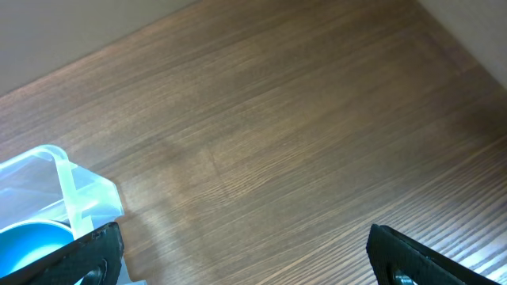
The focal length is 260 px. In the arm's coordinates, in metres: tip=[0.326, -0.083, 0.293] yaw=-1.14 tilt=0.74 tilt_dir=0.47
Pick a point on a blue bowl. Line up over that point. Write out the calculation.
Blue bowl: at (32, 237)
Going straight down, the gripper lands at: (258, 227)
Error right in the picture ≈ -0.313 m
Error up in the picture ≈ -0.019 m
Picture right, in the arm's axes = (cos(yaw), sin(yaw)) = (cos(-1.14), sin(-1.14)) = (0.418, -0.909)
Picture up, in the arm's axes = (-sin(yaw), cos(yaw)) = (0.909, 0.418)
Move = error right · picture right + error up · picture up = -0.313 · (0.418, -0.909) + (-0.019) · (0.909, 0.418) = (-0.148, 0.277) m
Goal = tip + move = (0.326, -0.083) + (-0.148, 0.277) = (0.178, 0.194) m
Distance to move = √((-0.148)² + 0.277²) = 0.314 m
Lined up to begin with (within 0.02 m)? 0.314 ≥ 0.02, so no
